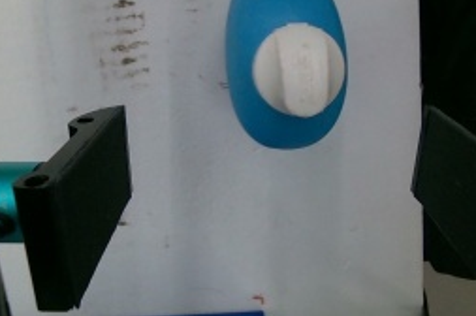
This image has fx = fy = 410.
Input: In this picture, how far from the camera is the white cap at <300, 61>?
a. 11 in
b. 24 in
c. 5 in
Output: c. 5 in
Input: Does the white cap at <300, 61> measure wider than 2 in across?
a. No
b. Yes
Output: a. No
